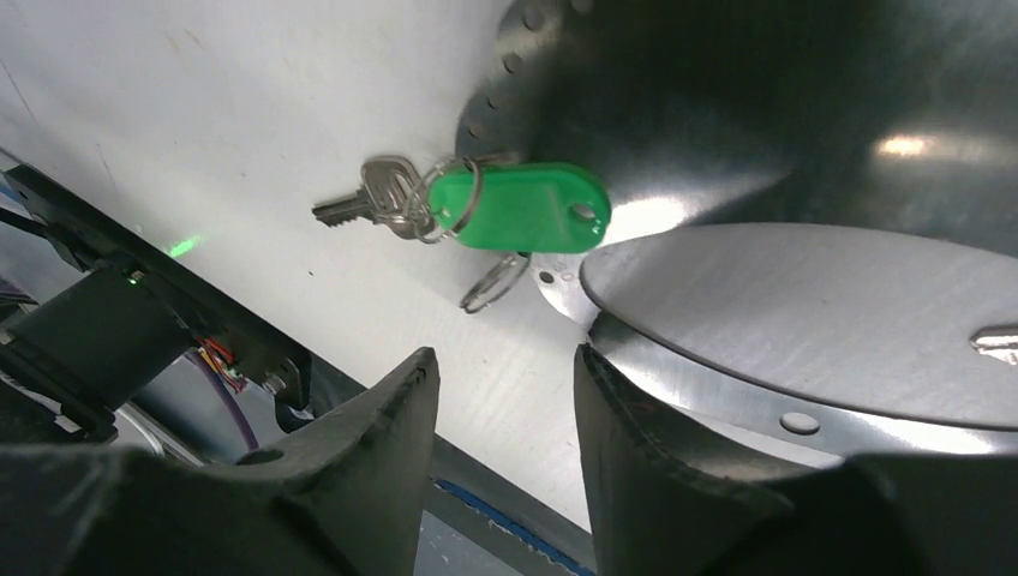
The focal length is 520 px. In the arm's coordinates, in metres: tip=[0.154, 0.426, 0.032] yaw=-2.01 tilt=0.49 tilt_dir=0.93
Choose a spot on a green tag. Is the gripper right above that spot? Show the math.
Green tag: pixel (542, 210)
Going straight down, the gripper lands at: (526, 323)
Error right in the picture ≈ 0.007 m
Error up in the picture ≈ 0.047 m
Picture right, in the arm's axes = (cos(yaw), sin(yaw)) = (cos(-2.01), sin(-2.01)) = (-0.425, -0.905)
Picture up, in the arm's axes = (-sin(yaw), cos(yaw)) = (0.905, -0.425)
Move = error right * picture right + error up * picture up = 0.007 * (-0.425, -0.905) + 0.047 * (0.905, -0.425) = (0.040, -0.026) m
Target = tip + move = (0.154, 0.426) + (0.040, -0.026) = (0.194, 0.400) m
Length of the move = sqrt(0.040^2 + (-0.026)^2) = 0.048 m
Lined up (within 0.02 m)? 0.048 >= 0.02, so no
